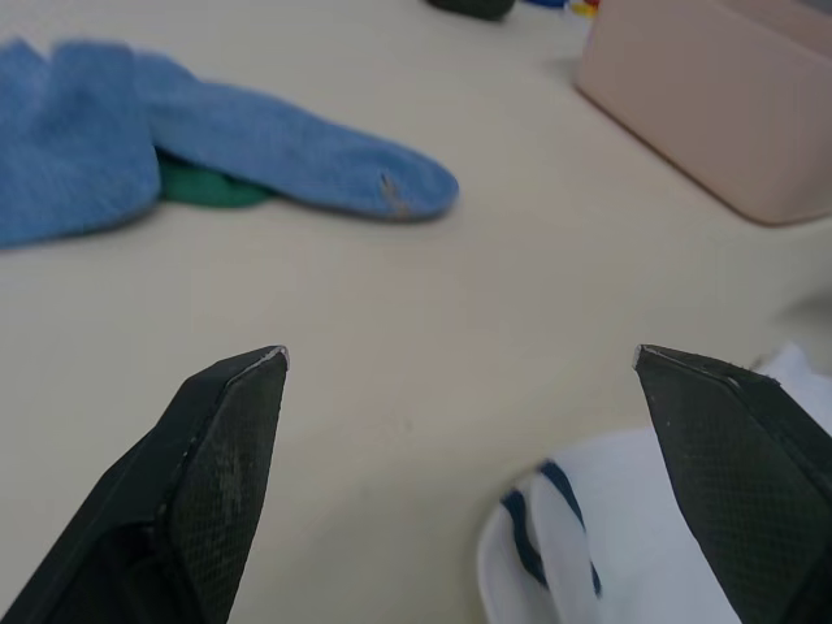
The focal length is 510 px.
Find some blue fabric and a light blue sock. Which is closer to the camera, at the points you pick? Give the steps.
Blue fabric: at (79, 169), depth ≈ 19.6 cm
Light blue sock: at (250, 135), depth ≈ 24.4 cm
Compare the depths: 19.6 < 24.4
Answer: blue fabric
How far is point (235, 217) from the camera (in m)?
0.23
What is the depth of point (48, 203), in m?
0.19
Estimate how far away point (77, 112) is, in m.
0.20
